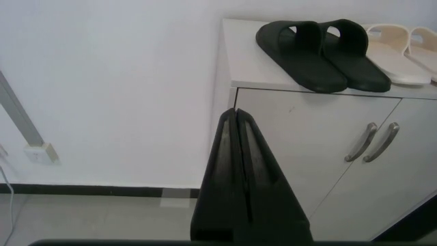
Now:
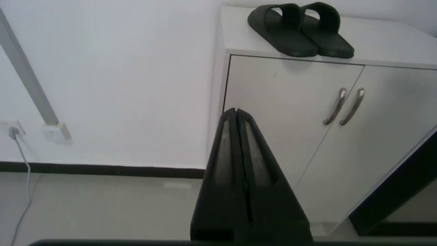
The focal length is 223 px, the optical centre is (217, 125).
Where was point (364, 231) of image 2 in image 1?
out of view
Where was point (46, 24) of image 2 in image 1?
[23, 38]
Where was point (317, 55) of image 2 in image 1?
[346, 89]
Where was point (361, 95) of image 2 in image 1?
[394, 131]
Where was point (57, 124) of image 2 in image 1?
[41, 145]
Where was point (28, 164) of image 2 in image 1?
[10, 185]
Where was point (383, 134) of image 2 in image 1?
[412, 168]
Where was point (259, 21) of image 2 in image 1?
[273, 44]
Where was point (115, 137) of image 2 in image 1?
[106, 157]
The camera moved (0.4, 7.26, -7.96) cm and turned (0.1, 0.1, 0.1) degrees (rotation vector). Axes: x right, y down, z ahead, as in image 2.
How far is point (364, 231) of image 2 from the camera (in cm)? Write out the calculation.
Same point in image 1: out of view, so can't triangulate
Depth by eye ≈ 95.8 cm
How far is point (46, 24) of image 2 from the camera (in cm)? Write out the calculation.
Same point in image 1: (23, 38)
Lens distortion: small
Without the rotation = (23, 38) rotated by (-0.1, -0.1, -0.1) degrees = (22, 39)
Shift in x = 22 − 46 = -24 px
Pixels from centre = 22 − 217 = -195 px
Depth = (focal length × move right − pixels from centre × move ahead) / shift = (223 × 0.4 − (-195) × (-7.96)) / (-24) = (89.2 − 1552.2) / (-24) = -1463 / (-24) = 61.0 cm
